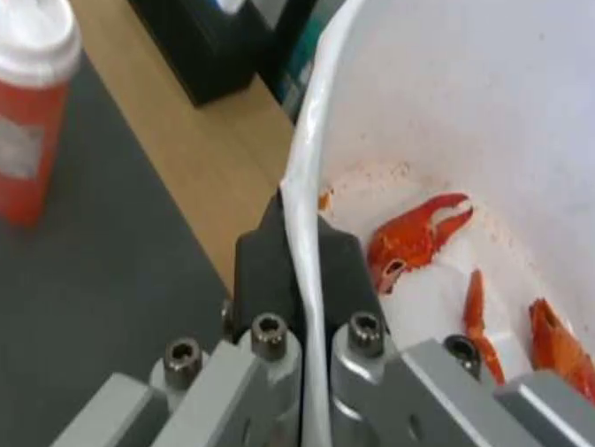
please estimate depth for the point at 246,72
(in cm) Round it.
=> It's about 67 centimetres away.
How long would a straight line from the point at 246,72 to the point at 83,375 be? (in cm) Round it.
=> roughly 42 centimetres
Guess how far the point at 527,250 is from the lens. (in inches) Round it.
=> Its depth is about 9 inches.
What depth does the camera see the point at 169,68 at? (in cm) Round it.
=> It's 65 centimetres away.
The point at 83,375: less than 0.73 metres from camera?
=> Yes
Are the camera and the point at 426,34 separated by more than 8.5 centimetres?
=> Yes
